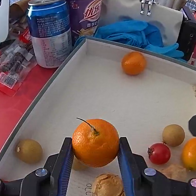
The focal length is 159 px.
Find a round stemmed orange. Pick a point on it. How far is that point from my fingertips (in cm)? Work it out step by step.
Where the fingertips would meet: pixel (94, 144), depth ≈ 13.1 cm
Round stemmed orange: pixel (95, 142), depth ≈ 10.0 cm
Forward = object depth - fingertip depth = 10.0 - 13.1 = -3.1 cm
Right of the fingertips ≈ 0.1 cm
Down from the fingertips ≈ -0.9 cm
Distance = sqrt(forward^2 + right^2 + down^2) = sqrt((-3.1)^2 + 0.1^2 + (-0.9)^2) = 3.2 cm
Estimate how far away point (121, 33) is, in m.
0.250
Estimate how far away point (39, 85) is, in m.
0.230
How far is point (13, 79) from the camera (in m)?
0.224
